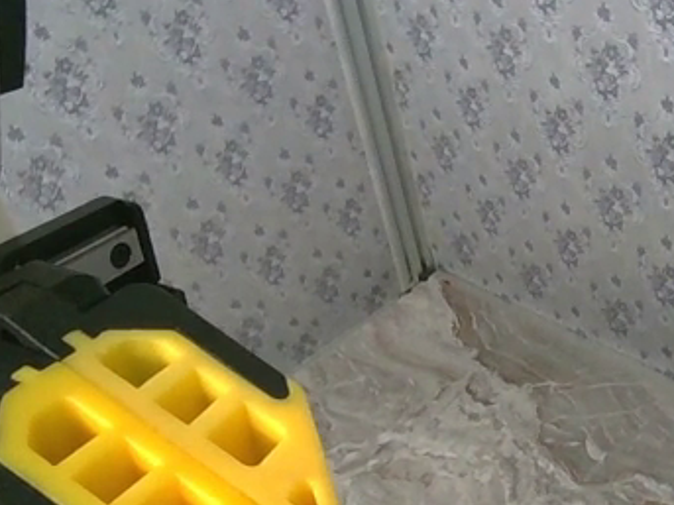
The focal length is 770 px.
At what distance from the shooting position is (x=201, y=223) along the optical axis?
83.2 cm

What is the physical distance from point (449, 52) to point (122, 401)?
2.275 feet

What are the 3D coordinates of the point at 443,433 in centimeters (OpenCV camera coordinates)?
(10.4, 17.7, 73.3)

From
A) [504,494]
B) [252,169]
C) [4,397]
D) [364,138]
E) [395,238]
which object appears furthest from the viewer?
[395,238]

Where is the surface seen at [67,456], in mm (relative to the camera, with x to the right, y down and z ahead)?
(-45, 34, 132)

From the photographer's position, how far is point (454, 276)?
3.125 ft

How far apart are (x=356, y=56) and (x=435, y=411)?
1.286 ft

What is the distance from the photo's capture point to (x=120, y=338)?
14.5 cm

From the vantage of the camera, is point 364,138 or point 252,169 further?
point 364,138

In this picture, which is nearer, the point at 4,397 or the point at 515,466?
the point at 4,397

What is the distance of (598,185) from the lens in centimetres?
69.1

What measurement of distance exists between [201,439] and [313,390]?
0.72 m

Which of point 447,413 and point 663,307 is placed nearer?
point 663,307

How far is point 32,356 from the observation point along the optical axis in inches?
5.62

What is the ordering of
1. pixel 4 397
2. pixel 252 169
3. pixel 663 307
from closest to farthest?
pixel 4 397, pixel 663 307, pixel 252 169

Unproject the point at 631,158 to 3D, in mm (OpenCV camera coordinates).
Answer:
(253, -82, 643)

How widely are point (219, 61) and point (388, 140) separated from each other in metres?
0.22

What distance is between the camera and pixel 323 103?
0.87 m

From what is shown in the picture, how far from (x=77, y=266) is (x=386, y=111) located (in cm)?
74.5

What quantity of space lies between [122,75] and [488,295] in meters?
0.45

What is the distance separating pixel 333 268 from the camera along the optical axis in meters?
0.95

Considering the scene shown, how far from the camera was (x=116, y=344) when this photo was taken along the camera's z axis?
0.14 meters

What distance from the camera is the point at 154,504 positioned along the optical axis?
4.79 inches
